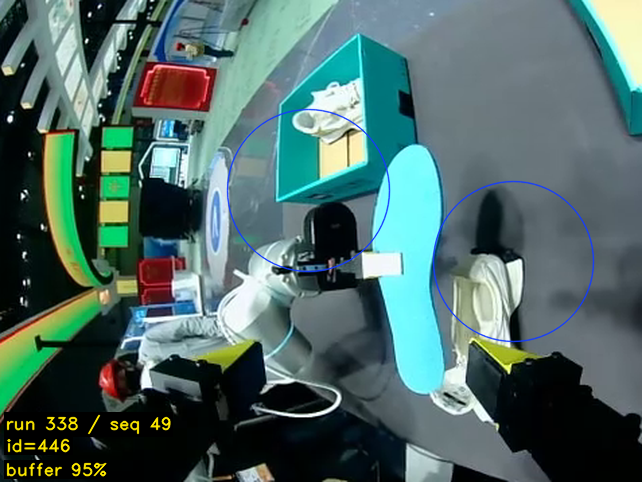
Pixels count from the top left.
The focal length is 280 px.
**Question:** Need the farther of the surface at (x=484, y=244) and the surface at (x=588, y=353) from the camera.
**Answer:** Between the surface at (x=484, y=244) and the surface at (x=588, y=353), the more distant from the lens is the surface at (x=484, y=244).

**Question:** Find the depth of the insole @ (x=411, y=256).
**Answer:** Looking through the camera, the insole @ (x=411, y=256) is about 26.1 cm away.

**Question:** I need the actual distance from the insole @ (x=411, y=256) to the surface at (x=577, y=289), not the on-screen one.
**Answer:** The 3D distance between the insole @ (x=411, y=256) and the surface at (x=577, y=289) comes to 27.6 cm.

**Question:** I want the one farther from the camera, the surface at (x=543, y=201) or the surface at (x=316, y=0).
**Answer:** Between the surface at (x=543, y=201) and the surface at (x=316, y=0), the greater distance from the camera belongs to the surface at (x=316, y=0).

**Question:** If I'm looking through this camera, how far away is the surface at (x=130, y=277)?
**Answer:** From the viewpoint of this photo, the surface at (x=130, y=277) is 662.6 cm away.

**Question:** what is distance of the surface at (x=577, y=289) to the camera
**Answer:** From where the picture was taken, the surface at (x=577, y=289) is about 27.4 cm away.

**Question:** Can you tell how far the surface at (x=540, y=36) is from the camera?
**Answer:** The surface at (x=540, y=36) appears at a camera distance of 27.3 cm.

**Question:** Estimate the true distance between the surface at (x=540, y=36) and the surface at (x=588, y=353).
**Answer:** A straight line from the surface at (x=540, y=36) to the surface at (x=588, y=353) would be 51.6 cm long.

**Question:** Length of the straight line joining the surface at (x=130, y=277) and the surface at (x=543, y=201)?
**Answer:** Going straight from the surface at (x=130, y=277) to the surface at (x=543, y=201) covers 857.4 cm.

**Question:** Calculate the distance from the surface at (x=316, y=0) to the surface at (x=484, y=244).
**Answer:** The segment joining the surface at (x=316, y=0) and the surface at (x=484, y=244) has a length of 348.0 cm.

